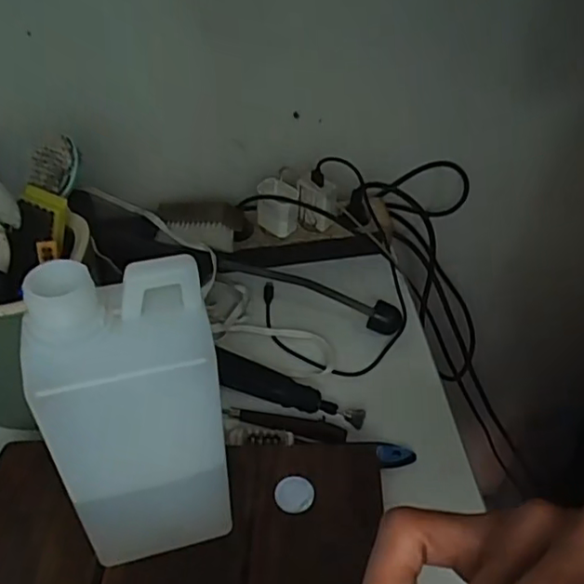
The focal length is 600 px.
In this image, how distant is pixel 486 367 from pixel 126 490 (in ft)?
2.588

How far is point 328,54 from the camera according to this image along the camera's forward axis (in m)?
0.494

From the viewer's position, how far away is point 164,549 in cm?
38.5

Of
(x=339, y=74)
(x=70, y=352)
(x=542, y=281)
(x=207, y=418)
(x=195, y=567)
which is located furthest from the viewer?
(x=542, y=281)

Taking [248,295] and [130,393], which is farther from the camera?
[248,295]

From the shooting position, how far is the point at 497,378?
3.312 ft

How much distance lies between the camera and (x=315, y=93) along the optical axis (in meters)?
0.607

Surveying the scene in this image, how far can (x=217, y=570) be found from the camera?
0.382 m

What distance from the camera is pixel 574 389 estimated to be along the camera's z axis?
1.028 m

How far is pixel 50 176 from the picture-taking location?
1.541ft

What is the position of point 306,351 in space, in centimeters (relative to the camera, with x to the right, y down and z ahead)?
(1.4, 5.7, 57.2)

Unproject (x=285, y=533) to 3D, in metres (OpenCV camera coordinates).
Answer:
(-0.005, 0.159, 0.394)

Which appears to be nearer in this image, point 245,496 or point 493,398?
point 245,496

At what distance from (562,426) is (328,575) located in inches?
32.14

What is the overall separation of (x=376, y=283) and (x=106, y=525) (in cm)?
39.0

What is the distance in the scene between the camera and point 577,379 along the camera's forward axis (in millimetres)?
1023

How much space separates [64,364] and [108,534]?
0.141 meters

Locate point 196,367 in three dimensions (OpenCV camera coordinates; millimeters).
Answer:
(-45, 36, 282)

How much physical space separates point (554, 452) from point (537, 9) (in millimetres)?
772

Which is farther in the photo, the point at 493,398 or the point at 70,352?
the point at 493,398

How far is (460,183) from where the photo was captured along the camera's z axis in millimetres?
739

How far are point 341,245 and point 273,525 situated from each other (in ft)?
1.117

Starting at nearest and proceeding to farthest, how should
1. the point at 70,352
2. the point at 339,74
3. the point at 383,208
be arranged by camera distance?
the point at 70,352
the point at 339,74
the point at 383,208
